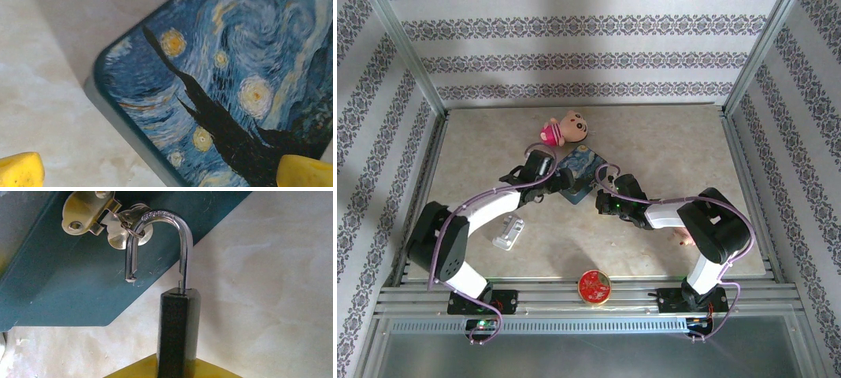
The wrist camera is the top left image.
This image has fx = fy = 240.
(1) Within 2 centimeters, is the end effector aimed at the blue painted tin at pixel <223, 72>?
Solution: No.
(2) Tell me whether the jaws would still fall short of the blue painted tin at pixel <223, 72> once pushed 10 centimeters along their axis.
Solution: No.
